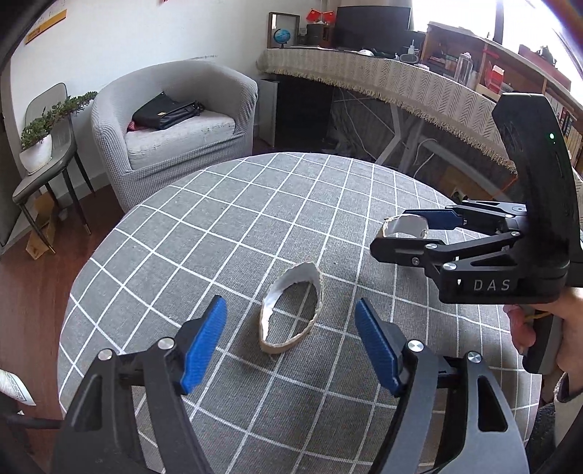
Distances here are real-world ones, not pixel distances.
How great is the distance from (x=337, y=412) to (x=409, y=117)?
1.17 meters

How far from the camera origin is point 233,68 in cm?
110.3

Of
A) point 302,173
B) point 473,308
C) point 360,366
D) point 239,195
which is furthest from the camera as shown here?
point 302,173

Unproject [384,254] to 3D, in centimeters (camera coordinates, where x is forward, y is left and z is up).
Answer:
(14.3, -6.5, -0.9)

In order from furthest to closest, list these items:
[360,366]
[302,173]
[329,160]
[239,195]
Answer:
[329,160]
[302,173]
[239,195]
[360,366]

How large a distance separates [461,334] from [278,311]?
150 millimetres

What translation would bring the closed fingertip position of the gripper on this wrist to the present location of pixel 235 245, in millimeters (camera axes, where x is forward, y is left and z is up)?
(46, 43, 32)

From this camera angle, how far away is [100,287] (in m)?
0.13

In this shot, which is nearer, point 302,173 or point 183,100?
point 302,173

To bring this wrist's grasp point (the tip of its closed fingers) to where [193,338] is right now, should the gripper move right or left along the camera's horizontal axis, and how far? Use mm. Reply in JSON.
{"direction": "left", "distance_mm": 37}

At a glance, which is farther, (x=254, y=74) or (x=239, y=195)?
(x=254, y=74)

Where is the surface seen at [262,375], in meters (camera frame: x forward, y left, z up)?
(0.113, 0.016, -0.078)

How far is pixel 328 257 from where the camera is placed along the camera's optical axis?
0.579 ft

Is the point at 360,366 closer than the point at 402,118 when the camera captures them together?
Yes

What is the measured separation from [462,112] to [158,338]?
2.818 feet

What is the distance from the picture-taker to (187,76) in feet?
2.84

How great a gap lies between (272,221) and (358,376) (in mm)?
144

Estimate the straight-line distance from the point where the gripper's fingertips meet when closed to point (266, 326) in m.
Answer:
0.02

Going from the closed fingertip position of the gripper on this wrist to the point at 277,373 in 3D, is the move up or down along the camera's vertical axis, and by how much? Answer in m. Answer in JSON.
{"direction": "down", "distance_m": 0.042}

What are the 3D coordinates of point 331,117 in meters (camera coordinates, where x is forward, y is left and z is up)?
(1.466, -0.313, 0.925)

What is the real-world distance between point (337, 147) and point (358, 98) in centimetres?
42.8

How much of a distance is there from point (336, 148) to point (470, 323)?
1615mm

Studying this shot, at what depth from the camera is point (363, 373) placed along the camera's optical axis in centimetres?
11.5

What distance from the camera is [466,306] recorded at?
0.15 metres

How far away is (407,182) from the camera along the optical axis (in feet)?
0.90

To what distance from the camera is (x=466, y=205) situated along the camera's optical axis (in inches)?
6.23

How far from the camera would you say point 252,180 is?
9.47 inches
